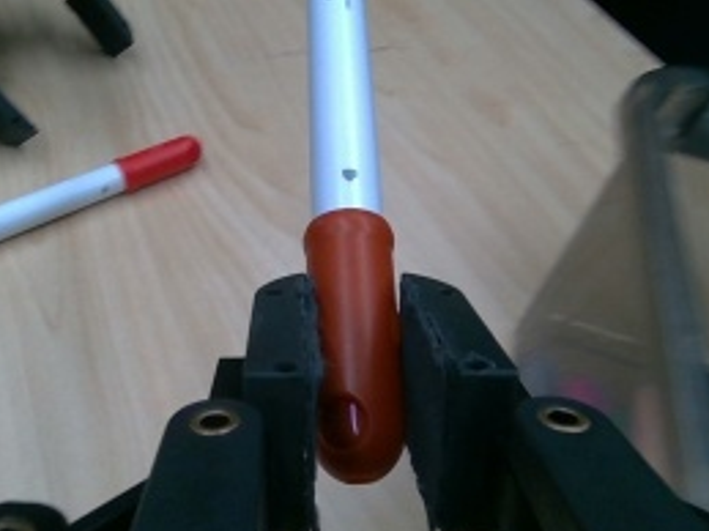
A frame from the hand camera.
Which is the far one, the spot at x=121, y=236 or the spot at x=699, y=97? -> the spot at x=121, y=236
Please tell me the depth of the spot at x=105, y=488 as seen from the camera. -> 20.9 cm
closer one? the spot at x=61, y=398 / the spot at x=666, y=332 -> the spot at x=666, y=332
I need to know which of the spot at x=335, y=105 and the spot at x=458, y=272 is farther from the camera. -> the spot at x=458, y=272
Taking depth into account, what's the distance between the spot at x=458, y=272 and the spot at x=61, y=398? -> 19.6 cm
